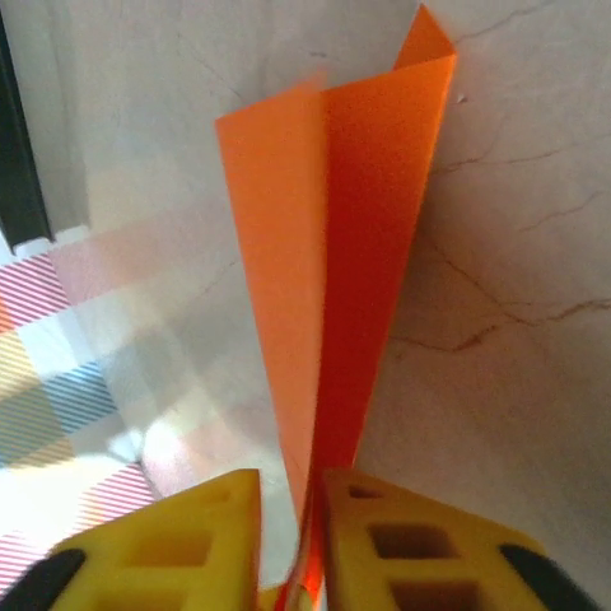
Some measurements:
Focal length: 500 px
Going 4 cm along the direction the fingers point: short of the sheet at (357, 255) still? Answer: Nope.
Should the end effector go left or right so it's aligned with the sheet at (357, 255)? Answer: Right.
